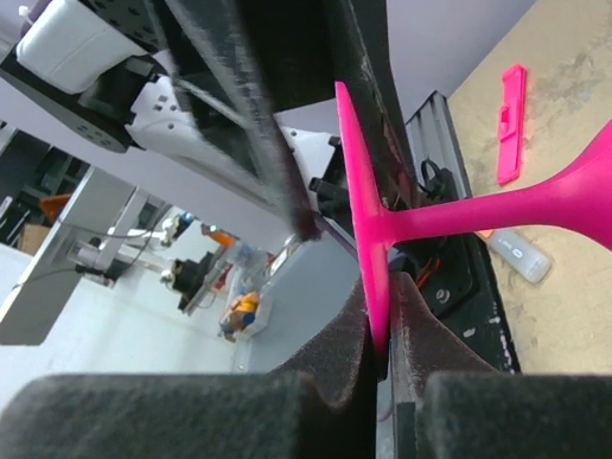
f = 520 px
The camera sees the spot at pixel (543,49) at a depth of 21.3 in.
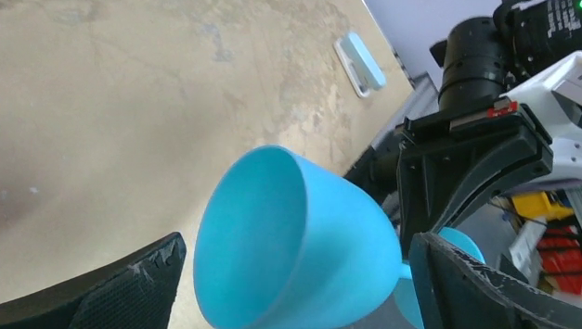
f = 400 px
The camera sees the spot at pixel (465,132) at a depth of 10.6 in.
